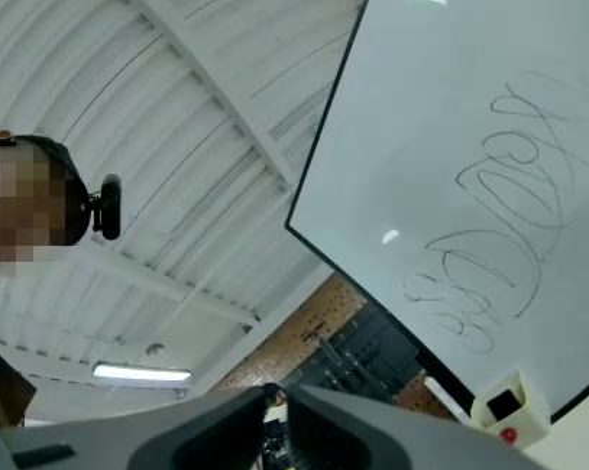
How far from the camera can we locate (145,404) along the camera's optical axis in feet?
7.194

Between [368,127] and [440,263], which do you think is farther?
[368,127]

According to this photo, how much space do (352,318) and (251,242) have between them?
131.2cm

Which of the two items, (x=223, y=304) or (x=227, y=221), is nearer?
(x=227, y=221)

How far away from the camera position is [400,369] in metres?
1.381

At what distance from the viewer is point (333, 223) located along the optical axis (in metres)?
0.621

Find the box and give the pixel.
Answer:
(513,409)

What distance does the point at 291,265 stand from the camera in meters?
3.008

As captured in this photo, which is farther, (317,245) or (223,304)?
(223,304)

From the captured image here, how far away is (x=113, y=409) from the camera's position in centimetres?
172.8

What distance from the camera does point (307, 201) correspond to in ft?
2.293

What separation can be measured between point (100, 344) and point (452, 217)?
301.8 centimetres

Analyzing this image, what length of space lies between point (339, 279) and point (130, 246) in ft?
7.669

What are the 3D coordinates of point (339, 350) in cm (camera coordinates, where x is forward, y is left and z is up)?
(162.8, -38.9, -94.3)

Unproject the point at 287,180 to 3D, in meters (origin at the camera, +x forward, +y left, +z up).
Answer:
(1.974, 0.062, 0.497)

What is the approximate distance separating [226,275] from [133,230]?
1.139 m

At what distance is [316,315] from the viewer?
2.610 metres

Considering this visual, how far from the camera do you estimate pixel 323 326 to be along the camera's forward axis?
2.504 meters
